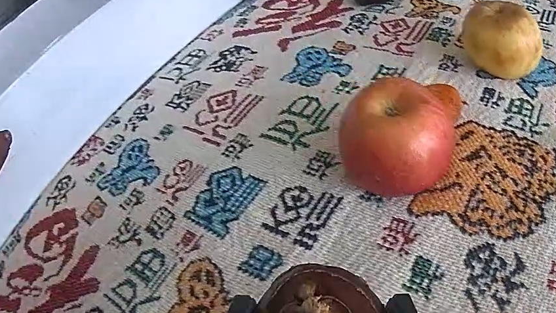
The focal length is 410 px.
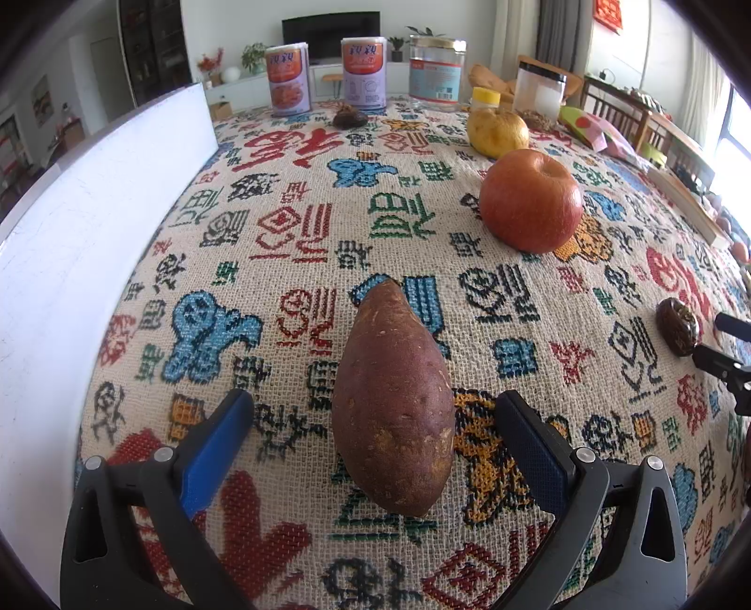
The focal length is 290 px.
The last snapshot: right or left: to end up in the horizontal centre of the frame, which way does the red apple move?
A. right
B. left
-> B.
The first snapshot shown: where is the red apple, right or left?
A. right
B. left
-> A.
